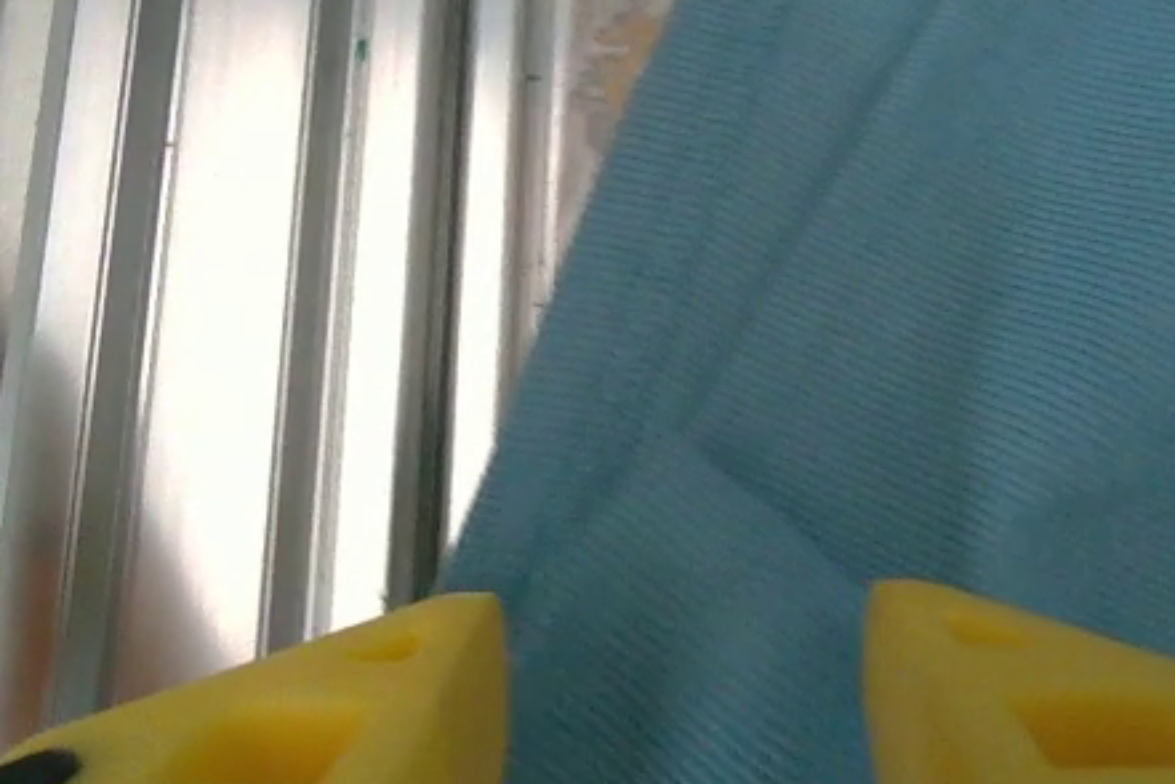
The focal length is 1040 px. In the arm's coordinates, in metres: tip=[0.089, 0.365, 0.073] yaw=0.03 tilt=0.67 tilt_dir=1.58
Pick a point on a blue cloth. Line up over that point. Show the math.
Blue cloth: at (1048, 254)
Spot straight below the gripper: (682, 598)
Gap right in the image ~ 0.056 m
Gap up in the image ~ 0.046 m
Image right, in the arm's axes = (cos(yaw), sin(yaw)) = (cos(0.03), sin(0.03)) = (1.000, 0.030)
Image up, in the arm's axes = (-sin(yaw), cos(yaw)) = (-0.030, 1.000)
Move = gap right * image right + gap up * image up = 0.056 * (1.000, 0.030) + 0.046 * (-0.030, 1.000) = (0.055, 0.048) m
New position = tip + move = (0.089, 0.365) + (0.055, 0.048) = (0.144, 0.413) m
Length of the move = sqrt(0.055**2 + 0.048**2) = 0.073 m
Lined up before the move (within 0.02 m)? 0.073 >= 0.02, so no
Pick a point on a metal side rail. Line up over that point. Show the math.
Metal side rail: at (211, 97)
Spot straight below the gripper: (682, 598)
Gap right in the image ~ -0.073 m
Gap up in the image ~ 0.075 m
Image right, in the arm's axes = (cos(yaw), sin(yaw)) = (cos(0.03), sin(0.03)) = (1.000, 0.030)
Image up, in the arm's axes = (-sin(yaw), cos(yaw)) = (-0.030, 1.000)
Move = gap right * image right + gap up * image up = -0.073 * (1.000, 0.030) + 0.075 * (-0.030, 1.000) = (-0.075, 0.073) m
New position = tip + move = (0.089, 0.365) + (-0.075, 0.073) = (0.014, 0.438) m
Length of the move = sqrt((-0.075)**2 + 0.073**2) = 0.105 m
Lined up before the move (within 0.02 m)? 0.105 >= 0.02, so no
